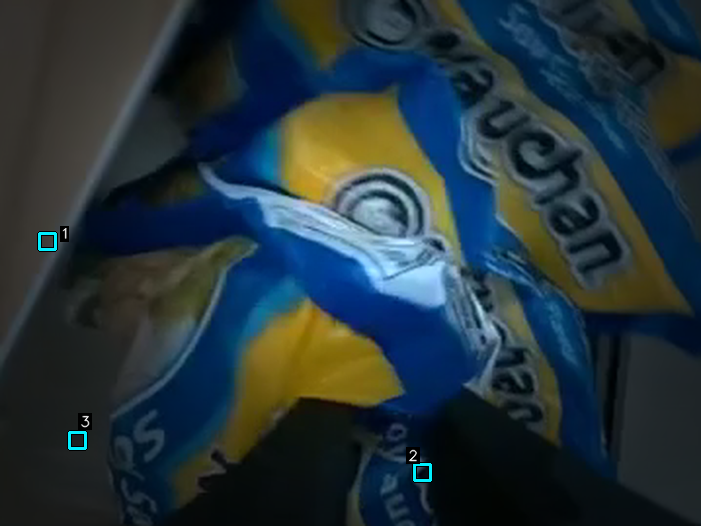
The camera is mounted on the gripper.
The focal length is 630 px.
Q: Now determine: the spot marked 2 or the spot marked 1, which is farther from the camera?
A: The spot marked 1.
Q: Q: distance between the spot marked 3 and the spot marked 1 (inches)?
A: 2.4 in.
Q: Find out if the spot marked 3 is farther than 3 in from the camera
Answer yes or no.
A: Yes.
